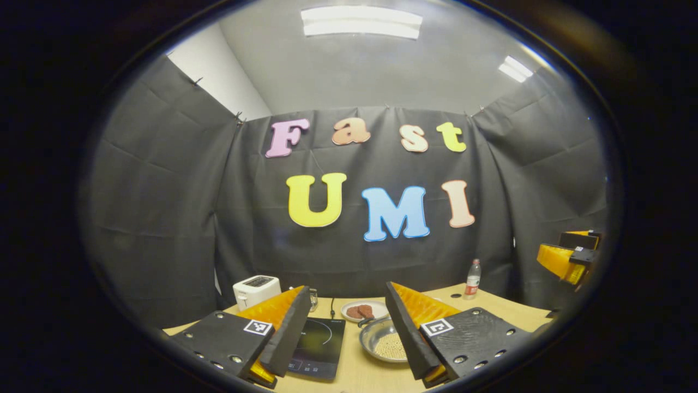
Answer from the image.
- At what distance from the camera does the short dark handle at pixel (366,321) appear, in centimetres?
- 46.5 centimetres
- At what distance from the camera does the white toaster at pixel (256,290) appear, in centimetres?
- 52.3 centimetres
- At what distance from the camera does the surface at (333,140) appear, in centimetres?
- 112.7 centimetres
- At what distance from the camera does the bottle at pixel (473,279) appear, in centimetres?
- 55.3 centimetres
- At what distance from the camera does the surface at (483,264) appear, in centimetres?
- 73.0 centimetres
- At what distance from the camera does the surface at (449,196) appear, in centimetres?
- 95.8 centimetres
